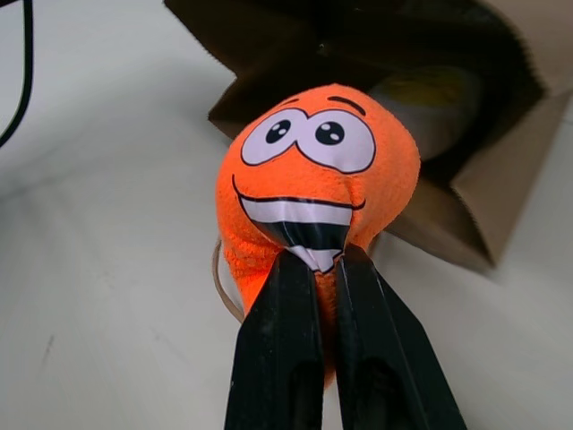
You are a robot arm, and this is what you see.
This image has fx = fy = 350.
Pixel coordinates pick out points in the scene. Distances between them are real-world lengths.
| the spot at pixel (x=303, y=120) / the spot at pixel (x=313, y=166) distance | 1.6 centimeters. |
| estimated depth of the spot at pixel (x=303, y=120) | 9.1 centimeters. |
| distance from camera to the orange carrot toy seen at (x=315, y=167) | 8.2 centimeters. |
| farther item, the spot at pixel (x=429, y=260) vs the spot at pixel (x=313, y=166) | The spot at pixel (x=429, y=260). |
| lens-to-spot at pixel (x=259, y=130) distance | 9.8 centimeters. |
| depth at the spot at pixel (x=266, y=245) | 9.2 centimeters. |
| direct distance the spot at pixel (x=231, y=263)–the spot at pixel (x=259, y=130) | 4.0 centimeters. |
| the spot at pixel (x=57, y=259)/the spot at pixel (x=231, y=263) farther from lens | The spot at pixel (x=57, y=259). |
